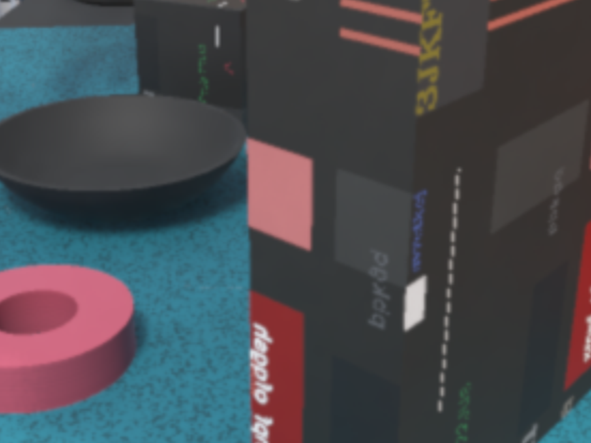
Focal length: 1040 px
What's the depth to the spot at (99, 144) (cm)?

56.0 cm

Which is the more faraway one, the spot at (559, 195) or the bowl seen at (112, 155)?

the bowl seen at (112, 155)

What's the depth to the spot at (504, 277) (cm)?

29.0 cm

Camera distance of the spot at (266, 309) (cm)?

28.7 cm

Which is at less depth: the spot at (120, 78) or the spot at (225, 24)?

the spot at (225, 24)

